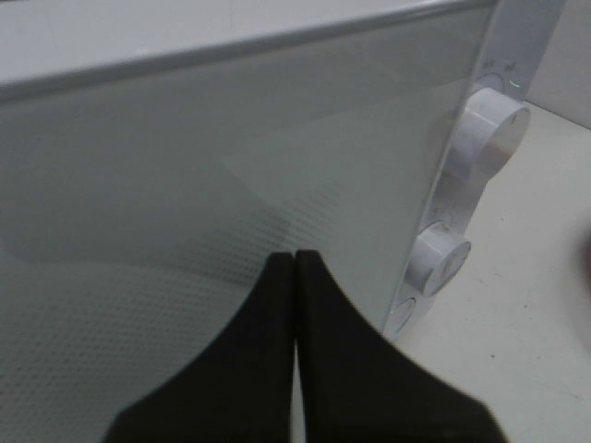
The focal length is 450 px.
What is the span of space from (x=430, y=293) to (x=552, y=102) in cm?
44.7

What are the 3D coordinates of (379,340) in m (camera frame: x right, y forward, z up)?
(0.015, 0.078, -0.024)

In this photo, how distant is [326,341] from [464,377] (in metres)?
0.261

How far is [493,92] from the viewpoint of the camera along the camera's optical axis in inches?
7.47

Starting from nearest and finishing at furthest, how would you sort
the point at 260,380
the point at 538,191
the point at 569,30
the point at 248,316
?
the point at 260,380 < the point at 248,316 < the point at 538,191 < the point at 569,30

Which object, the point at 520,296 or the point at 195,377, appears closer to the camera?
the point at 195,377

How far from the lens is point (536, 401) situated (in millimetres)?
289

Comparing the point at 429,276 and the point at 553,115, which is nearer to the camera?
the point at 429,276

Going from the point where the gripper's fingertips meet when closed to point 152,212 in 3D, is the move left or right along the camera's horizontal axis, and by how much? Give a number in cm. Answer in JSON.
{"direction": "left", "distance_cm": 2.9}

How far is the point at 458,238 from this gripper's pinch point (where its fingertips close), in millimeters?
141

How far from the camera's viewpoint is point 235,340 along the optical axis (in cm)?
7.9

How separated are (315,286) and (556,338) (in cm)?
30.3

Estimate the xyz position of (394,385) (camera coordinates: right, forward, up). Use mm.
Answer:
(14, 63, -25)

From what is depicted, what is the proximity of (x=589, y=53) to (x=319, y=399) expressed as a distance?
59.9 centimetres

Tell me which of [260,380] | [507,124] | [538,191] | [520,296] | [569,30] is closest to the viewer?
[260,380]

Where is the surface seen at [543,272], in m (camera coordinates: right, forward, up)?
(0.204, 0.377, -0.059)

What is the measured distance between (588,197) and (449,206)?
30.8 cm

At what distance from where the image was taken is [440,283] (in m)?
0.242

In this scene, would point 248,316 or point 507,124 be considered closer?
point 248,316

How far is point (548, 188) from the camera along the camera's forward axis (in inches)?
18.52

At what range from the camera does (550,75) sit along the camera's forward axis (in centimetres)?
55.9

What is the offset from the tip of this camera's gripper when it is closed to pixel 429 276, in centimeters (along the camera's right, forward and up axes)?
(6.7, 10.5, -0.5)

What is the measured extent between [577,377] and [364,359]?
30.5cm

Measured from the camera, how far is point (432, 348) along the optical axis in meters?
0.314

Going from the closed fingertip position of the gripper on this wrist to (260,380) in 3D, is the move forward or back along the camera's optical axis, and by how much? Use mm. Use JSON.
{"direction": "back", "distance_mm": 55}

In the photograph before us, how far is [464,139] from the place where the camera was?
0.187m

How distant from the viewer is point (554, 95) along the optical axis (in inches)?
22.30
